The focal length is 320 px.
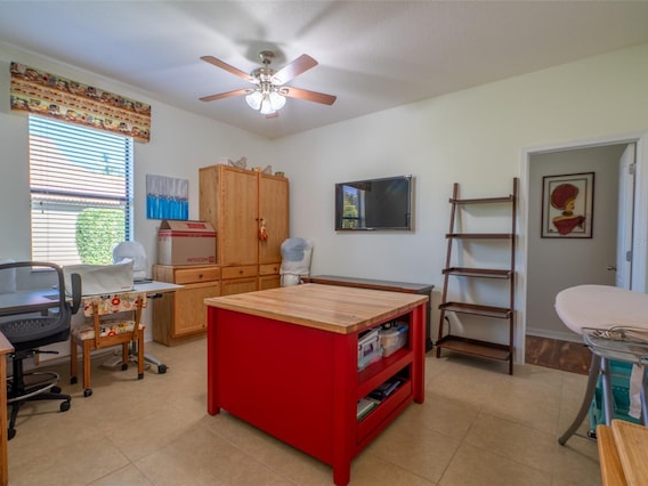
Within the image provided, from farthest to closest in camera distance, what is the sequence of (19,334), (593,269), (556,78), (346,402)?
(593,269) → (556,78) → (19,334) → (346,402)

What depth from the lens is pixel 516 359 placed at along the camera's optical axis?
313cm

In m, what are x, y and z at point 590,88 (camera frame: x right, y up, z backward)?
(2.24, 1.30, -2.79)

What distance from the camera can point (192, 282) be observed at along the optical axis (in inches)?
139

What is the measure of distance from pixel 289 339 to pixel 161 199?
9.02ft

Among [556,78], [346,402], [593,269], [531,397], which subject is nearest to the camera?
[346,402]

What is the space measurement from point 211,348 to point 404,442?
1.30 m

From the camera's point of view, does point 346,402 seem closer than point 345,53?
Yes

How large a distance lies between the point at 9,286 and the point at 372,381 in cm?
281

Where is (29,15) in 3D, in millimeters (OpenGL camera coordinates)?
(-2067, 1592, -2170)

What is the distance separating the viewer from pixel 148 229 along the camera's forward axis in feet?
11.7

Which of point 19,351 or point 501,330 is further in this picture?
point 501,330

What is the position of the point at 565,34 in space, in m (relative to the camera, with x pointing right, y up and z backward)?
(1.79, 1.55, -2.45)

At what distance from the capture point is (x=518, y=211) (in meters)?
3.11

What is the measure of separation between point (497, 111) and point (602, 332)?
8.51ft

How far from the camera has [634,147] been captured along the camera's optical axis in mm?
2720

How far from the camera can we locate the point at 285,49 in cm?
261

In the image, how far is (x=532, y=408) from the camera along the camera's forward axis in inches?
90.0

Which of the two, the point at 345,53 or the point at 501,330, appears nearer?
the point at 345,53

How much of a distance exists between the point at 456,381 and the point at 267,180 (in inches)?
127

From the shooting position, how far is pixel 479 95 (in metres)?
3.28

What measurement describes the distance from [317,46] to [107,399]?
3105 mm

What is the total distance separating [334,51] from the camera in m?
2.64
